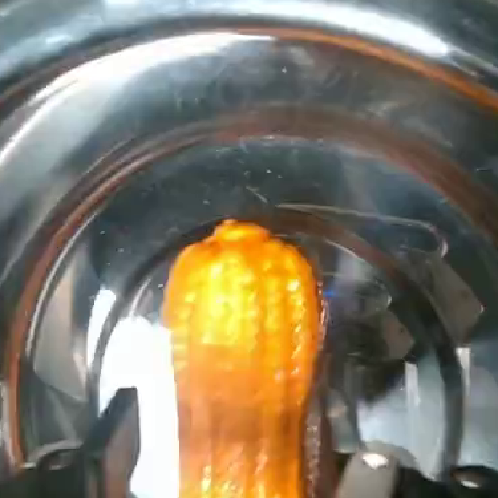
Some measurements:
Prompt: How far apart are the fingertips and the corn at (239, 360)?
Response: 39 millimetres

